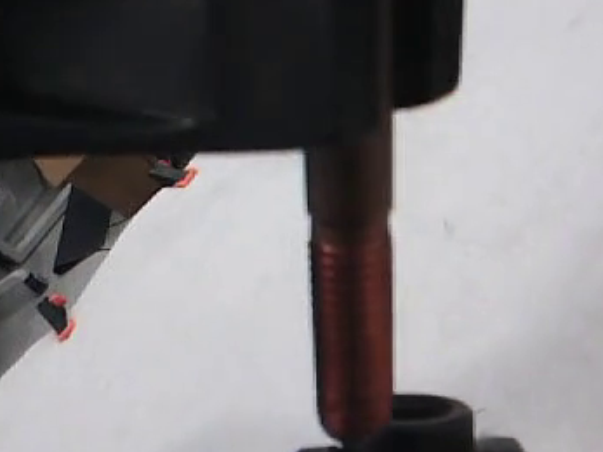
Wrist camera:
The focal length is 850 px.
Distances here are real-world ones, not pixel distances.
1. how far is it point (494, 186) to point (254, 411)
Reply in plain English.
approx 17.3 centimetres
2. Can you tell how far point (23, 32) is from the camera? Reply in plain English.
Point (23, 32) sits about 8.5 centimetres away.
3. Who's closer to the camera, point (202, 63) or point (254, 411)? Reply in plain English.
Point (202, 63) is closer.
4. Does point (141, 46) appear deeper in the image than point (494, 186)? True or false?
false
